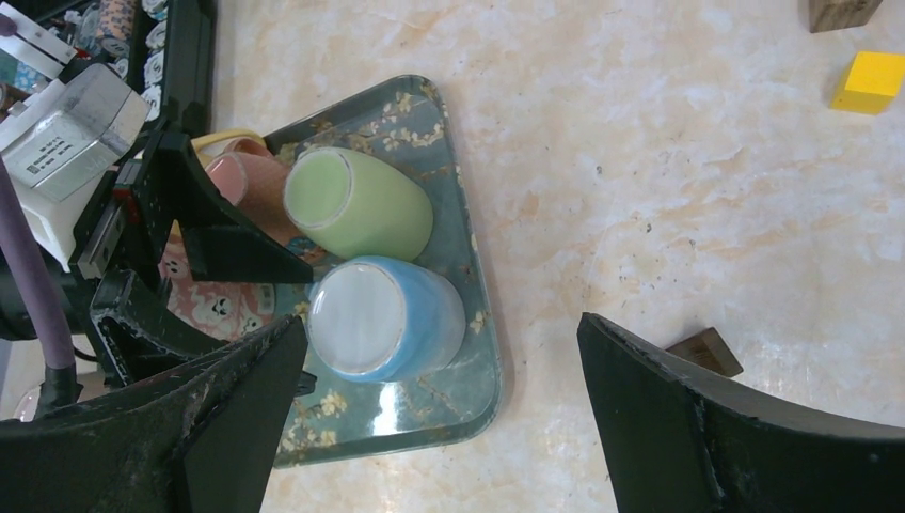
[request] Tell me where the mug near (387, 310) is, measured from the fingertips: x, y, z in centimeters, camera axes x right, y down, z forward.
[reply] (-3.6, 1.1, 13.7)
